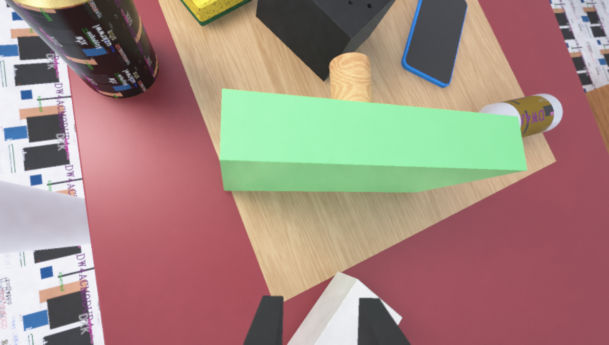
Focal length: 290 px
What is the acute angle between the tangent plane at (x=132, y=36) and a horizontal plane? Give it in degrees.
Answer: 90°
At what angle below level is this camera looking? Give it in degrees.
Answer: 72°
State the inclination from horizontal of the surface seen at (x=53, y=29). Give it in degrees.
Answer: 90°
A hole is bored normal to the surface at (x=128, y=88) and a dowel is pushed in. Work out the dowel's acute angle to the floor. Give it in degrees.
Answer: 0°
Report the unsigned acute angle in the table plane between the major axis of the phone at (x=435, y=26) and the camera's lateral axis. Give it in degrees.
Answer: 71°
